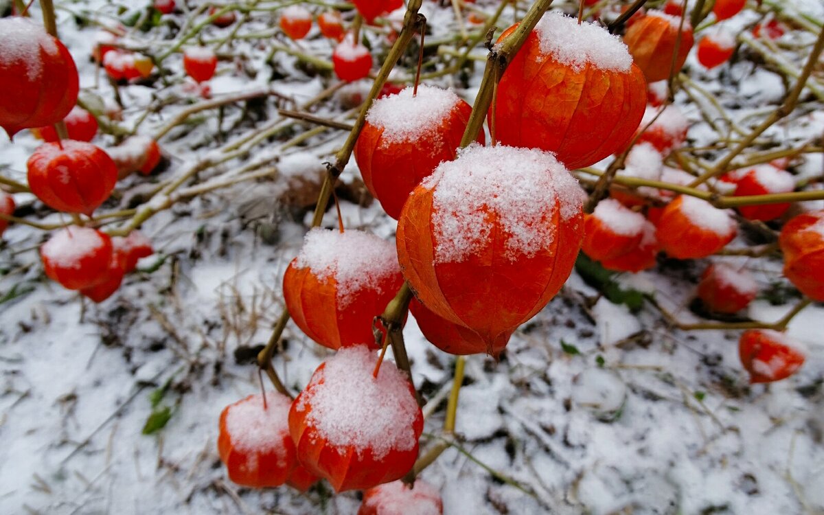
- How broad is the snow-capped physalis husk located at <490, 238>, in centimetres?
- about 4.7 cm
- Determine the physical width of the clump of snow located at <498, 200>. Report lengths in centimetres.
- about 3.5 cm
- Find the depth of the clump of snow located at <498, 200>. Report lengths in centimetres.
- about 13.0 cm
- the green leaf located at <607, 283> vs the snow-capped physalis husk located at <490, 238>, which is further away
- the green leaf
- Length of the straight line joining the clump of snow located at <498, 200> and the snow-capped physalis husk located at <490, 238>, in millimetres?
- about 9 mm
